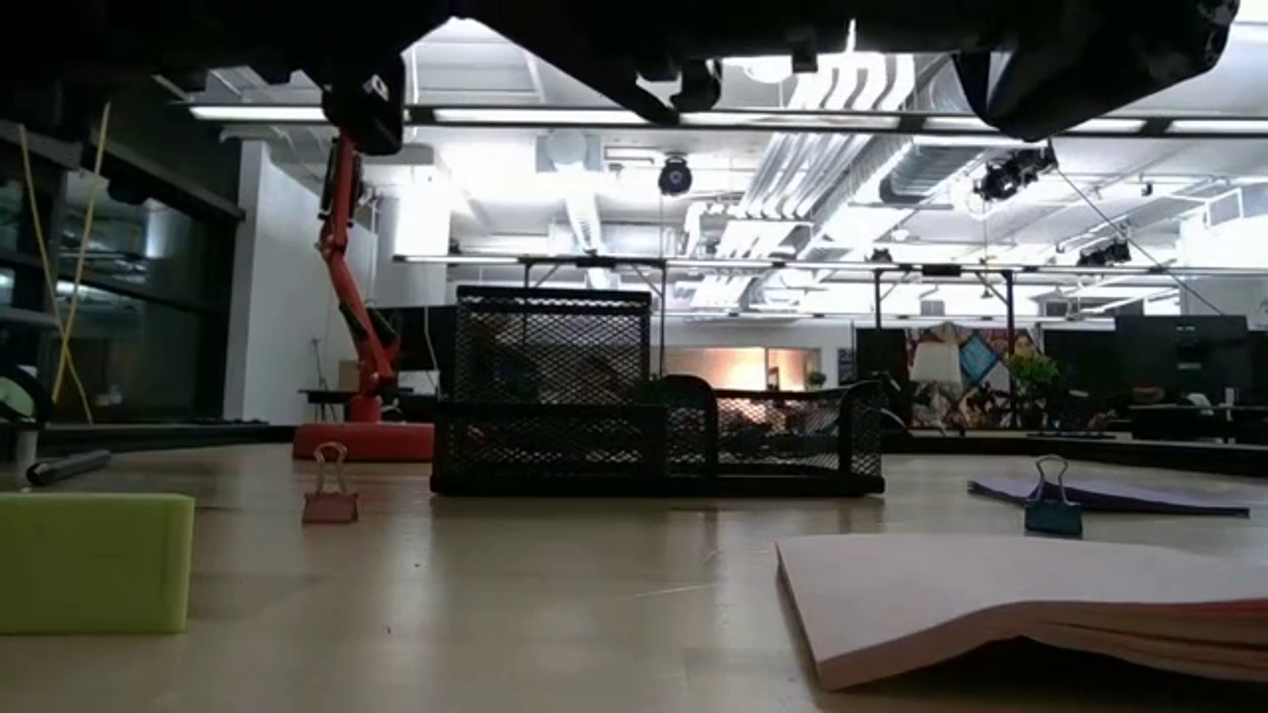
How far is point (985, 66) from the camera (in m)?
0.240
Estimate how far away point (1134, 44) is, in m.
0.203
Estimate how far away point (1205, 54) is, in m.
0.207
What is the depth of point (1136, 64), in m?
0.208
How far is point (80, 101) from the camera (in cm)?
32.2
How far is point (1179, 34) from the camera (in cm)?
20.7
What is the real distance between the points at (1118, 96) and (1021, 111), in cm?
2.9
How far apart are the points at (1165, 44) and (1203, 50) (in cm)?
1.5
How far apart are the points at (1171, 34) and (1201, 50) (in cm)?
1.2
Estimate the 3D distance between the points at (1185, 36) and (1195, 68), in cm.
1.1
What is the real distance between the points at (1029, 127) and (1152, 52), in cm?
4.8
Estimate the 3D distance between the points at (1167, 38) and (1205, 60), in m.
0.016
